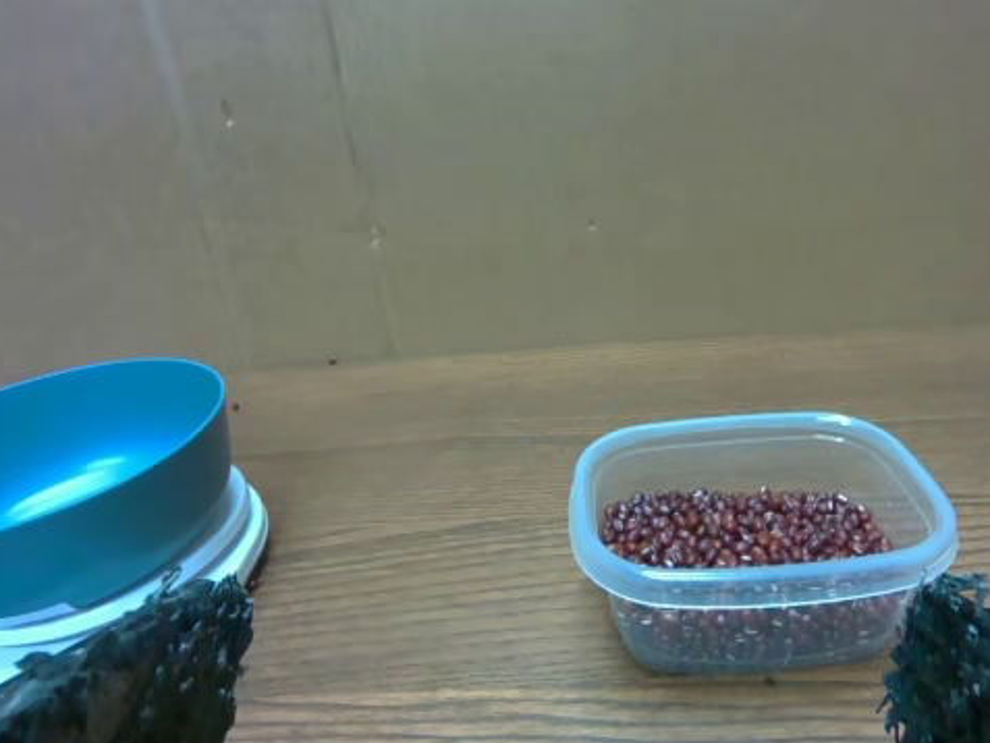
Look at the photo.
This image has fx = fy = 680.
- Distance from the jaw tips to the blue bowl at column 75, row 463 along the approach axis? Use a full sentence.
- Along the tool axis, the blue bowl at column 75, row 463 sits beyond the tool tip by 26.1 centimeters.
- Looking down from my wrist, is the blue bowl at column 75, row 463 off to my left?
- Yes
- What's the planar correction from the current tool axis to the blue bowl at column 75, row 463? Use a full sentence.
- The in-plane displacement from the gripper axis to the blue bowl at column 75, row 463 amounts to 29.9 centimeters left and 14.3 centimeters down.
